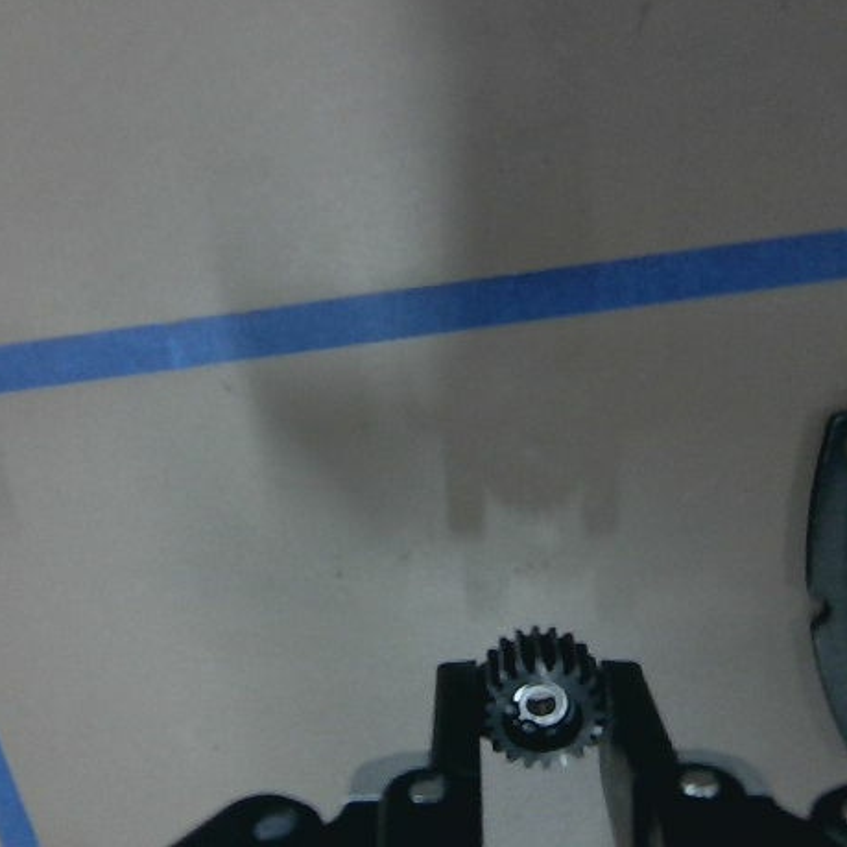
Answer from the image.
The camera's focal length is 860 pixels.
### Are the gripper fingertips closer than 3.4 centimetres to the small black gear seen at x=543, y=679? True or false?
true

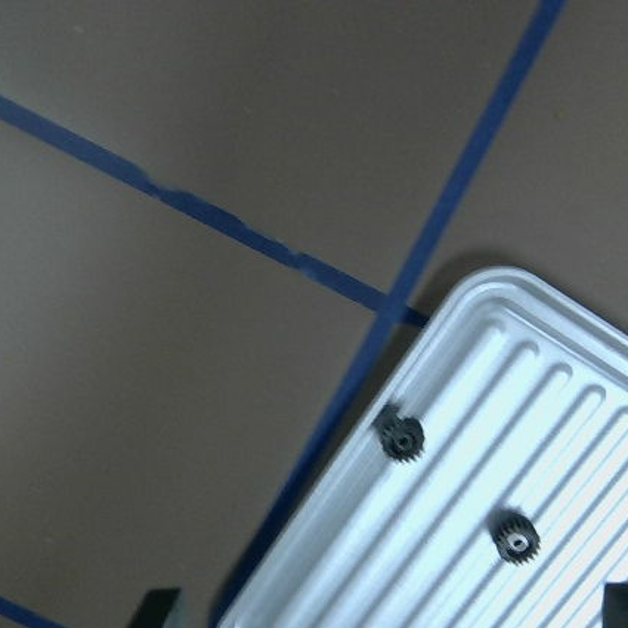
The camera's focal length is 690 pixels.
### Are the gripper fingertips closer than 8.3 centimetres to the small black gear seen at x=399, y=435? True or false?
false

